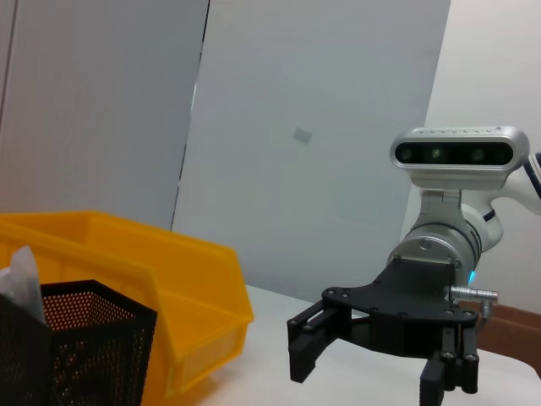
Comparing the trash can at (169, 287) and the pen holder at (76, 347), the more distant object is the trash can.
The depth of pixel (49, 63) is 56.2 centimetres.
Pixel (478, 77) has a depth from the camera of 225.0 centimetres.
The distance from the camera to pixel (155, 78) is 76.8 centimetres.
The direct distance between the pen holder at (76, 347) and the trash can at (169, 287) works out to 24.5 centimetres.
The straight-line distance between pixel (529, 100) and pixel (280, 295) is 191.3 centimetres.
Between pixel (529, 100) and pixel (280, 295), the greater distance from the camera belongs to pixel (529, 100).
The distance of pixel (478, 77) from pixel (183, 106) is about 178.5 centimetres.
